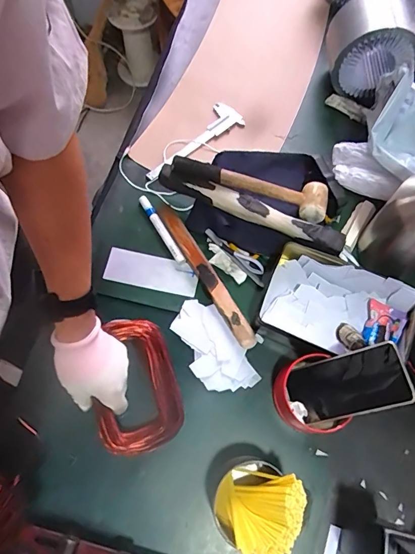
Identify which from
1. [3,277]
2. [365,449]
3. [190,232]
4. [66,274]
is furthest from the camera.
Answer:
[190,232]

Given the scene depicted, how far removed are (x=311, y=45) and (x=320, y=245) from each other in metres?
0.561

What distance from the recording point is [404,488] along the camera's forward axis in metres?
0.557

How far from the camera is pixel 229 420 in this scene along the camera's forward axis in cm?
58.0

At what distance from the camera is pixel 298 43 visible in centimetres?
94.5

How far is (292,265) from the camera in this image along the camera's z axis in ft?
2.120

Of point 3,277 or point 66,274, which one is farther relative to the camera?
point 3,277

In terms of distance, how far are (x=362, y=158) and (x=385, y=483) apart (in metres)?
0.529

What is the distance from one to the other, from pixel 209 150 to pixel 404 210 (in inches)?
14.42

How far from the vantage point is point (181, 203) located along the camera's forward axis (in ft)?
2.323

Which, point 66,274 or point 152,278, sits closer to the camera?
point 66,274

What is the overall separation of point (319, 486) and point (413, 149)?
0.562 m

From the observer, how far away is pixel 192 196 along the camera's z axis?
2.206 feet

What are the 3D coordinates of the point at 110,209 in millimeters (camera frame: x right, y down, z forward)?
(-175, -122, 716)

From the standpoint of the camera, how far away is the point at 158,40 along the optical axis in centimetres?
180.7

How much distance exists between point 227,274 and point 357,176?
0.275 m

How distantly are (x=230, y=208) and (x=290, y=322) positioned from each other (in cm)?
21.1

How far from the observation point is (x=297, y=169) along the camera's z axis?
714 mm

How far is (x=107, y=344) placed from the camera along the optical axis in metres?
0.534

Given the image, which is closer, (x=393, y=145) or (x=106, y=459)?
(x=106, y=459)

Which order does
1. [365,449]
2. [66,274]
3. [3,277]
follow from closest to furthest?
[66,274] → [3,277] → [365,449]

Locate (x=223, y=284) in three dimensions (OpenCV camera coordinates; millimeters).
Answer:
(26, 13, 636)

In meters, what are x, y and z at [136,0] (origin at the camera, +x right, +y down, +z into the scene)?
(-0.303, -1.183, 1.692)
